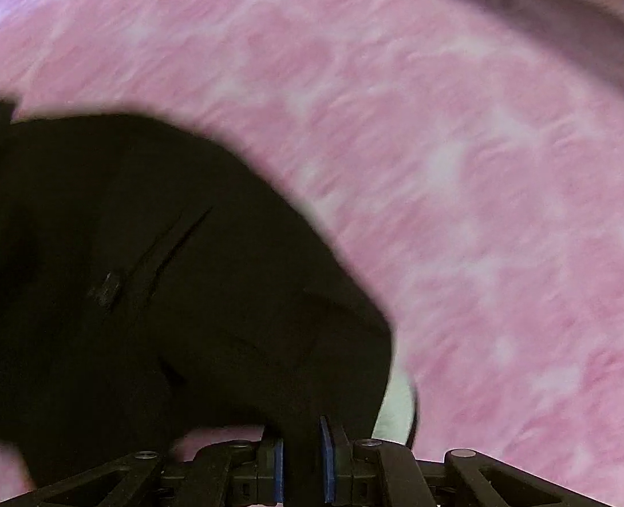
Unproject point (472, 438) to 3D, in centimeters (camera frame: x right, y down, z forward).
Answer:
(13.2, 14.5, 30.3)

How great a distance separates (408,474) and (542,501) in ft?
0.096

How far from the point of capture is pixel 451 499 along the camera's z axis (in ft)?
0.242

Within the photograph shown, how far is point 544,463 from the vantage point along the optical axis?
0.301 m

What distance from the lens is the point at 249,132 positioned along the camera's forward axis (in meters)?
0.368

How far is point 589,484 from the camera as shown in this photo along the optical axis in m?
0.298

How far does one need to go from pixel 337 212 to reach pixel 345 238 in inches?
0.93

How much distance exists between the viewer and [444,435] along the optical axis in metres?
0.303

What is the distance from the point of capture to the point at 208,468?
0.251 feet

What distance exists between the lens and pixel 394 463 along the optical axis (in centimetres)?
8.2

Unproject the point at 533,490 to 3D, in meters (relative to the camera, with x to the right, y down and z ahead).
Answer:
(0.046, 0.045, 0.068)

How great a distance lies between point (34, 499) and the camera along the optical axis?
0.055m
